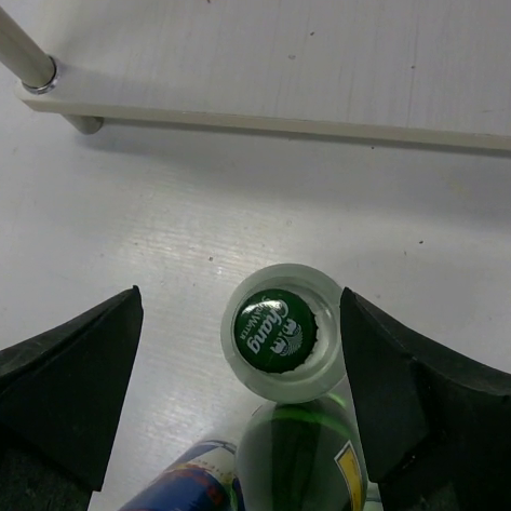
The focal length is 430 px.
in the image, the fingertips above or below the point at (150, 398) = above
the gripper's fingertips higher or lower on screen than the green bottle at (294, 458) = higher
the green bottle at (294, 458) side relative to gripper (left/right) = right
